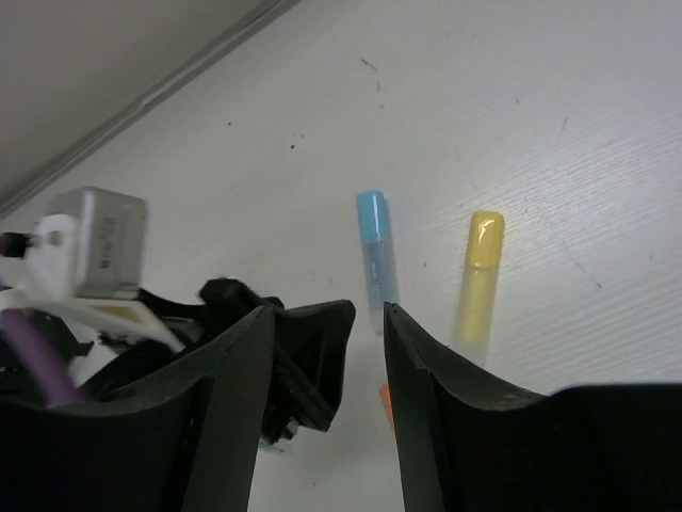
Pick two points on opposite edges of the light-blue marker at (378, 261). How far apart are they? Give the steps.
Physical size: about 2.5 cm
Edges: (365, 263), (393, 260)
Size in the image = sqrt((393 - 365)^2 + (263 - 260)^2) = 28 px
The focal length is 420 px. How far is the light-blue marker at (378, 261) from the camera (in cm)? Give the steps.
Depth = focal length * physical size / size in the image = 420 * 2.5 / 28 = 37.5 cm
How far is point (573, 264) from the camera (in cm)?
30.1
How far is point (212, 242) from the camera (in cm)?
44.3
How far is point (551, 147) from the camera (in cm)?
32.1
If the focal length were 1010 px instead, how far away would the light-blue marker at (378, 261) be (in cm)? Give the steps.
Depth = focal length * physical size / size in the image = 1010 * 2.5 / 28 = 90.2 cm
